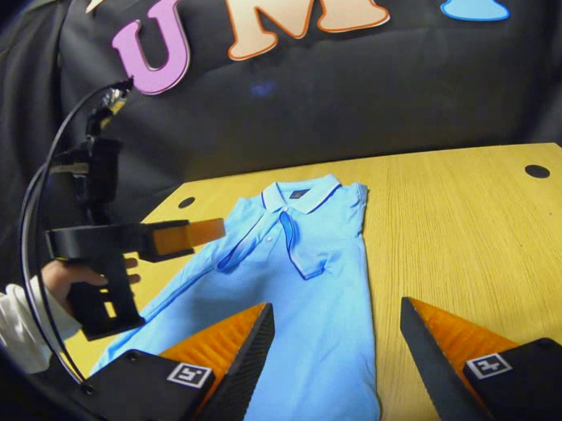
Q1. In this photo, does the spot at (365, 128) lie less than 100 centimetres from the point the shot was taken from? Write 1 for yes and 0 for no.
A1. 1

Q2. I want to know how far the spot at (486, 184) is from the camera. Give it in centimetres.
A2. 33 centimetres, roughly.

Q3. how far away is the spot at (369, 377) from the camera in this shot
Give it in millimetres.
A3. 188 millimetres from the camera.

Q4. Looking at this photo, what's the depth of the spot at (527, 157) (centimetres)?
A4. It's roughly 34 centimetres from the lens.

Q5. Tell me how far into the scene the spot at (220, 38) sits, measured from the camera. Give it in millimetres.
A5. 444 millimetres.

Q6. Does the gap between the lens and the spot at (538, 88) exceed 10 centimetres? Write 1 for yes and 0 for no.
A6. 1

